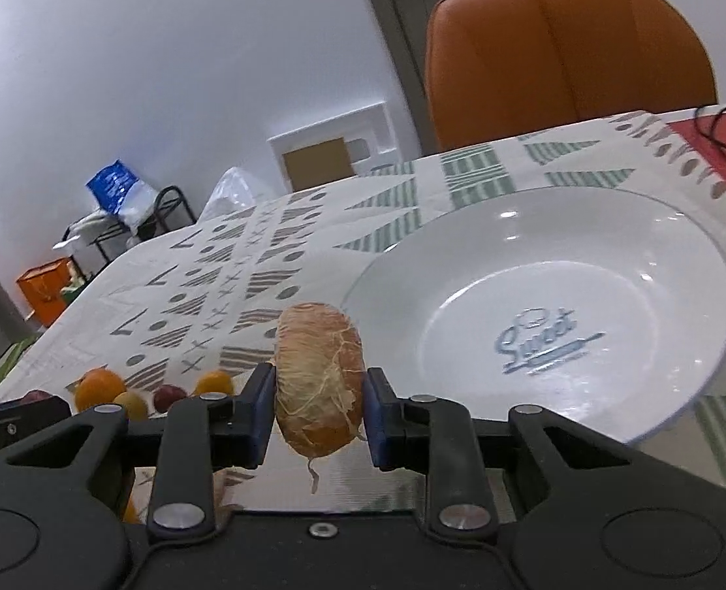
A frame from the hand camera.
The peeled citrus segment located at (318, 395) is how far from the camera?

The peeled citrus segment located at (318, 395) sits about 13.0 cm away.

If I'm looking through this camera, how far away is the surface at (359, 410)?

Estimated at 13.1 cm.

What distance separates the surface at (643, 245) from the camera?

Roughly 24.6 cm.

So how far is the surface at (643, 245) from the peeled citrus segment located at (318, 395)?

My estimate is 21.4 cm.

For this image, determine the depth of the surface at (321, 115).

I'd say 169.2 cm.

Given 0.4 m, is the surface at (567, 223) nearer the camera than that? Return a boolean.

True

